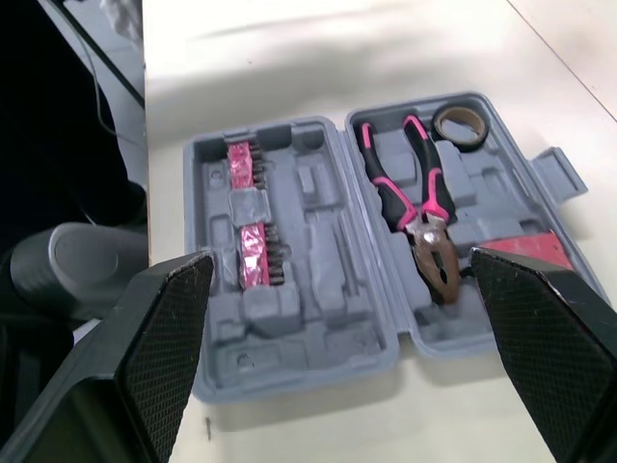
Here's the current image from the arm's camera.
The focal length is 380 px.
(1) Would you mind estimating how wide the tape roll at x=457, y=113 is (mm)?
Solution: ~44 mm
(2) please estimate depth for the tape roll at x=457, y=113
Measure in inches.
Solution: ~12.0 in
